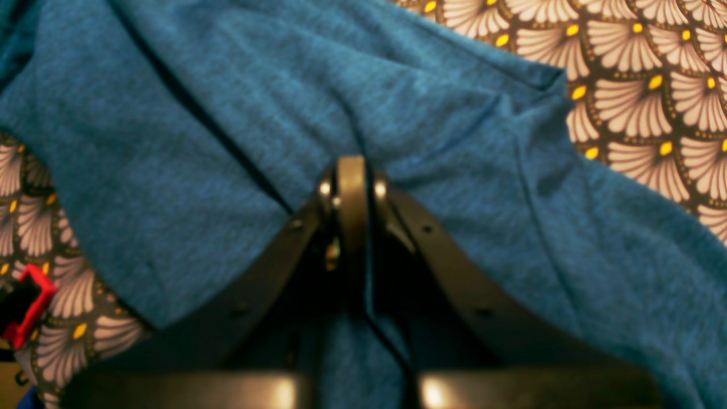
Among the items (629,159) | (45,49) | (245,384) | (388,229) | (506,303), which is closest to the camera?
(245,384)

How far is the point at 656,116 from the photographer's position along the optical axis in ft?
0.40

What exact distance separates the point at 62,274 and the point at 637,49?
26.0cm

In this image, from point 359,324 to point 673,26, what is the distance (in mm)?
177

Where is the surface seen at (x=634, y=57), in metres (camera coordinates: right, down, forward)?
(0.111, -0.061, 0.126)

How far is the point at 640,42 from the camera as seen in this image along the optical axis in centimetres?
12.7

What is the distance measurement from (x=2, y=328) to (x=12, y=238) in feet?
0.13

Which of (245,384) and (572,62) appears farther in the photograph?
(572,62)

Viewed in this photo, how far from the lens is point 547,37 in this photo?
0.14 metres

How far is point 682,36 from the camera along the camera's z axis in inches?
5.03

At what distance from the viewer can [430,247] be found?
79 millimetres

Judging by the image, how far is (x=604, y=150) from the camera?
0.12m

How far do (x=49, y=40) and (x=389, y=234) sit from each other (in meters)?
0.19

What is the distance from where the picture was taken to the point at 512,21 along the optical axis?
0.461 feet

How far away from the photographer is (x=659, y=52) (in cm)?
12.6

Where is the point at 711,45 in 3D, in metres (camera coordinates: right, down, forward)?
(0.145, -0.067, 0.126)

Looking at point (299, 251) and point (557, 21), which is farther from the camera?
point (557, 21)

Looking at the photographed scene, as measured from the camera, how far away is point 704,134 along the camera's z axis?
0.12 m

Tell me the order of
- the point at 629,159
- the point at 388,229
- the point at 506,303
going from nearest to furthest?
the point at 506,303, the point at 388,229, the point at 629,159

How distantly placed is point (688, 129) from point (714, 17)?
0.06 metres

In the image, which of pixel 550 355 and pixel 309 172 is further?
pixel 309 172

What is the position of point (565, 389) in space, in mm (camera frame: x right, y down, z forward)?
(26, 23, 39)
